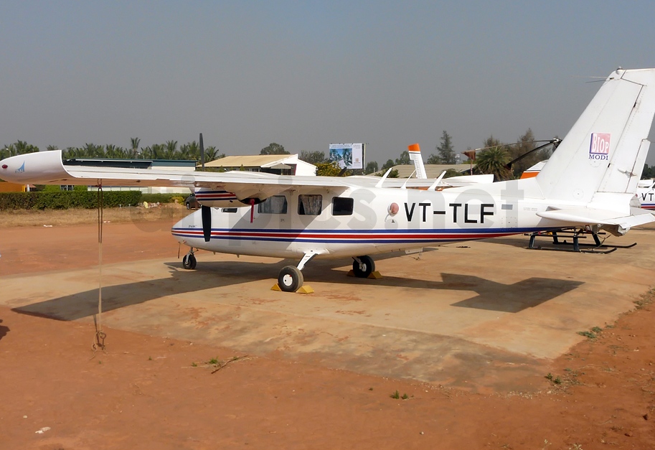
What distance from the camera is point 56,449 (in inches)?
216

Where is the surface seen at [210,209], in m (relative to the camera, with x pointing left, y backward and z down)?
(3.21, -15.18, -0.41)

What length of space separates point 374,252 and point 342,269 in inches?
137

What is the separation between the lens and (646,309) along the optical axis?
38.2ft

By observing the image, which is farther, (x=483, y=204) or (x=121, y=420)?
(x=483, y=204)

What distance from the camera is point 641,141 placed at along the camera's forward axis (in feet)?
36.7

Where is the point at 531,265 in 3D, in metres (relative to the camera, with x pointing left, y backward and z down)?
(-6.34, -17.27, 1.27)

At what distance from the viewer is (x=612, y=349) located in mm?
8719

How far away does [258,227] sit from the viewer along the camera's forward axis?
1460 centimetres

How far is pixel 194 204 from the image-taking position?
1493 centimetres

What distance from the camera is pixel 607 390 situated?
6.92m

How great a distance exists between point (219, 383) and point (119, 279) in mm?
9088

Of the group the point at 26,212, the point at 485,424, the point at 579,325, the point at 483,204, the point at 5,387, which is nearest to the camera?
the point at 485,424

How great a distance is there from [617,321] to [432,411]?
6033 millimetres

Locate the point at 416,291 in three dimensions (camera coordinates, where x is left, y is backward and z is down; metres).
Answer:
(-2.14, -13.33, 1.60)

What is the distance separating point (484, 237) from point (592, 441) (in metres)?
6.97

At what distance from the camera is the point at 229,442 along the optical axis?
563cm

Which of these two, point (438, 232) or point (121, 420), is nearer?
point (121, 420)

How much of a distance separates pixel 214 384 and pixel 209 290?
261 inches

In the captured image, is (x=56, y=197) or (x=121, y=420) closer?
(x=121, y=420)

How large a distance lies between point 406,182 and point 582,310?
25.9ft

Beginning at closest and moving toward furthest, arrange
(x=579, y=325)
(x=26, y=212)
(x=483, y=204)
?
(x=579, y=325), (x=483, y=204), (x=26, y=212)

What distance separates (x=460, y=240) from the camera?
12524mm
